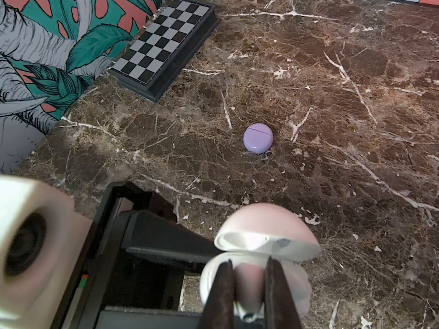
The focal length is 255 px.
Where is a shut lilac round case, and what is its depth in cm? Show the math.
Position in the image: (257, 139)
Endpoints: (242, 139), (273, 139)
Apparent size = 273 - 242 = 31 px
Actual size ≈ 5.0 cm
Depth = focal length * actual size / apparent size = 255 * 5.0 / 31 = 41.1 cm
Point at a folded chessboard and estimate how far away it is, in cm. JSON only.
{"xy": [166, 47], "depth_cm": 54.5}
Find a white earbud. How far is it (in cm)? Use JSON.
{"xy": [249, 290], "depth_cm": 10.0}
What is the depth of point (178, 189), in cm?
42.2
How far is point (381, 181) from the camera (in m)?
0.366
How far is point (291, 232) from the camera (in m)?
0.109
